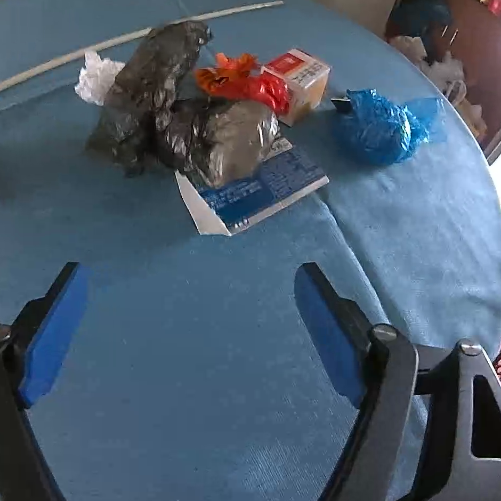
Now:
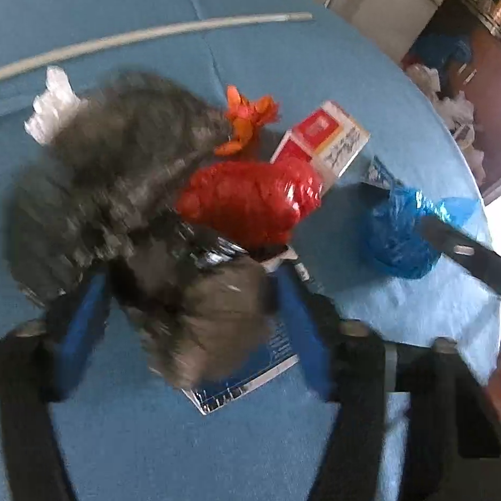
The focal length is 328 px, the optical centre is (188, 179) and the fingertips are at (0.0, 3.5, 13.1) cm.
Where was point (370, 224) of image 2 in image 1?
[344, 124]
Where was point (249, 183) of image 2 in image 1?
[235, 92]
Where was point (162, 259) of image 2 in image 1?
[191, 114]
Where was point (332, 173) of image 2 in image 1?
[300, 87]
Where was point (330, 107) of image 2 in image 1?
[295, 52]
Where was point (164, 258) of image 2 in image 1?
[192, 113]
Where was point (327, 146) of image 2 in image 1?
[294, 72]
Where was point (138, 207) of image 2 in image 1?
[172, 90]
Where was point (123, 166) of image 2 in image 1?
[158, 78]
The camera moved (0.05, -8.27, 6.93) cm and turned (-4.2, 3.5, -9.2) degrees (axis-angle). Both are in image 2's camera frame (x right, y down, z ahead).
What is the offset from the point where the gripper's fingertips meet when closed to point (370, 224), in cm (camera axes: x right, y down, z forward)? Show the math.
Match in image 1: (344, 124)
Lens distortion: too large to triangulate
Depth by eye: about 22.7 cm
Right of the camera: about 14.2 cm
Down from the camera: about 3.5 cm
Offset = (right, down, depth) - fingertips = (14.2, 3.5, 22.7) - (0.0, 3.5, 13.1) = (14.2, 0.0, 9.6) cm
Is that point where the fingertips would close? no
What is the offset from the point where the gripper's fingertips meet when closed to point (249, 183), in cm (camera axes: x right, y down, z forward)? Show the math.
Match in image 1: (235, 92)
Lens distortion: small
Without the rotation = (235, 92) rotated by (4.2, -3.5, 9.2) degrees = (231, 74)
Disparity in y = 74 - 183 = -109 px
Pixels from centre = 74 - 179 = -105 px
Depth = (focal length * move down - pixels from centre * move ahead) / disparity = (328 * (-8.27) - (-105) * 6.93) / (-109) = (-2712.56 - (-727.65)) / (-109) = -1984.91 / (-109) = 18.2 cm
Right of the camera = (x - centre x) * depth / focal length = (249 - 188) * 18.2 / 328 = 3.4 cm
Down from the camera = (y - centre y) * depth / focal length = (183 - 179) * 18.2 / 328 = 0.2 cm
Offset = (right, down, depth) - fingertips = (3.4, 0.2, 18.2) - (0.0, 3.5, 13.1) = (3.4, -3.3, 5.1) cm
Is that point where the fingertips would close? no
